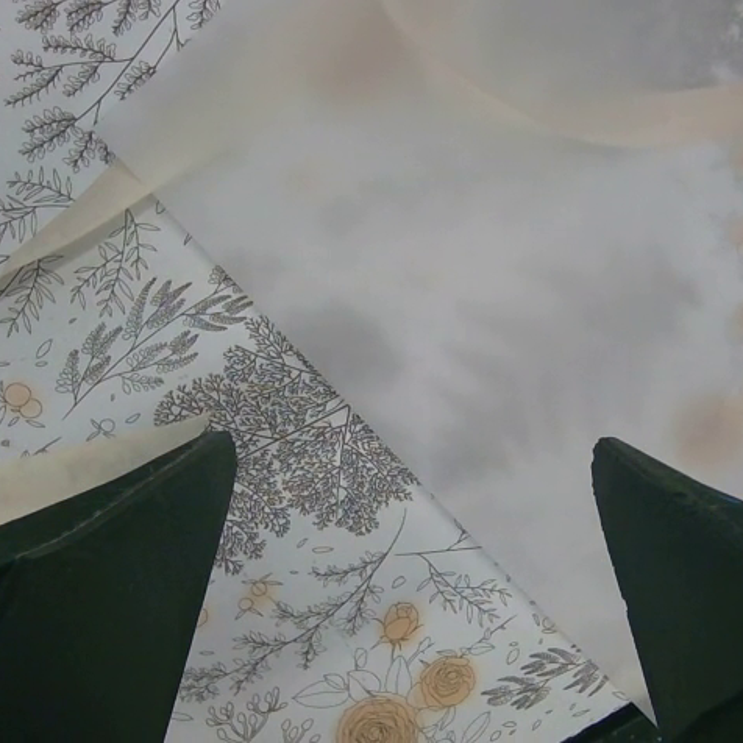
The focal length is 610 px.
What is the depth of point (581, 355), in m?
0.28
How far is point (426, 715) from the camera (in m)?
0.29
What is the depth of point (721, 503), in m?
0.10
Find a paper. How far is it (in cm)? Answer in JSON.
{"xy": [517, 294], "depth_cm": 27.7}
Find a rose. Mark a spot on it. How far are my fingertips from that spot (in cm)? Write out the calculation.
Where the fingertips would meet: pixel (411, 448), depth ≈ 14.9 cm
Rose: pixel (378, 718), depth ≈ 29.0 cm
Ahead = object depth − fingertip depth = 29.0 − 14.9 = 14.1 cm
Right of the fingertips ≈ -1.7 cm
Down from the fingertips ≈ 14.7 cm
Distance = √(ahead² + right² + down²) = √(14.1² + (-1.7)² + 14.7²) = 20.4 cm
